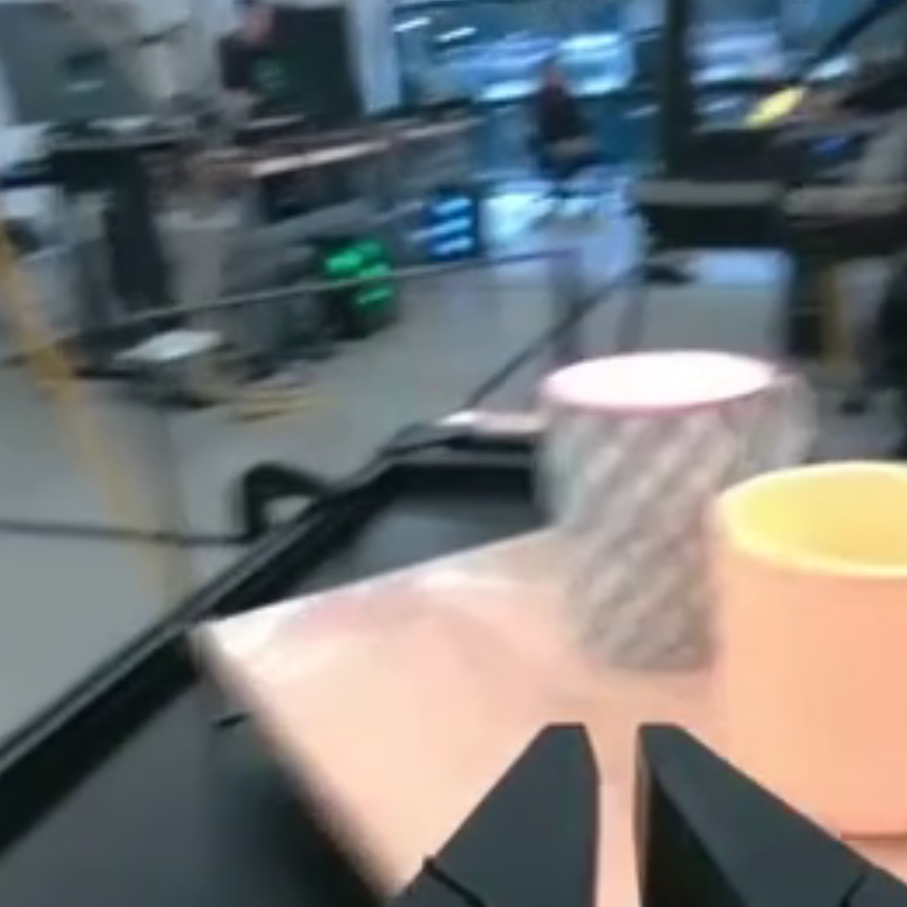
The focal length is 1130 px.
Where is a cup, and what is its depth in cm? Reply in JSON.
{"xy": [880, 647], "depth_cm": 29.4}
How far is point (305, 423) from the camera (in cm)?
425.2
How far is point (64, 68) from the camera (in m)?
4.89
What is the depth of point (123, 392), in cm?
498.4
